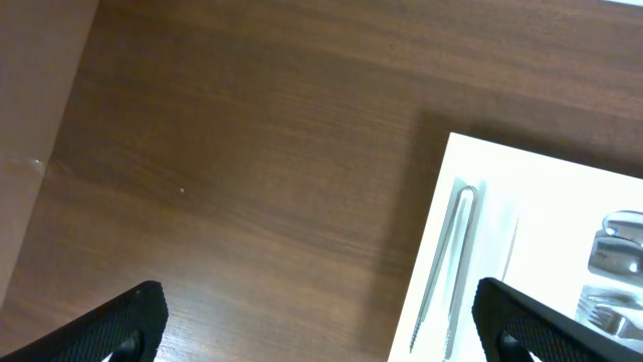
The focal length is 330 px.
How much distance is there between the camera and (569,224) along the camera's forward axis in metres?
0.41

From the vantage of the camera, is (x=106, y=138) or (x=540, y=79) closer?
(x=540, y=79)

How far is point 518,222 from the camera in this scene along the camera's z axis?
41.3cm

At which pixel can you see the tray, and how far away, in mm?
[502,250], 413 mm

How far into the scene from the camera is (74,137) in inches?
20.17

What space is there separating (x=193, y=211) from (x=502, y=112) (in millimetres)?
450

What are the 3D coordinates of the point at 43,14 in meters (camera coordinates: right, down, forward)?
(-0.398, -0.238, 0.460)

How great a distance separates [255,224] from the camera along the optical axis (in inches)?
18.12

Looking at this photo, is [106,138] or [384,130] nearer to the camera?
[384,130]

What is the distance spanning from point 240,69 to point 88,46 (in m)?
0.27

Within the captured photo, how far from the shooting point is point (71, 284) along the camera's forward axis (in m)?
0.49

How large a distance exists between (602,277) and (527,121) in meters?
0.21

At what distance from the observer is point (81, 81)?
51.9 cm

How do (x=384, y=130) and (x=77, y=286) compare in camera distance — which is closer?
(x=384, y=130)

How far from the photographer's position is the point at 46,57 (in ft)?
1.56

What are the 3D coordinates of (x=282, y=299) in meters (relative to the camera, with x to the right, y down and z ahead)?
(-0.055, 0.161, 0.447)

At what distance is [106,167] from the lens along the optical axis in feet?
1.64

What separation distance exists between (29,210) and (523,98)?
29.46 inches
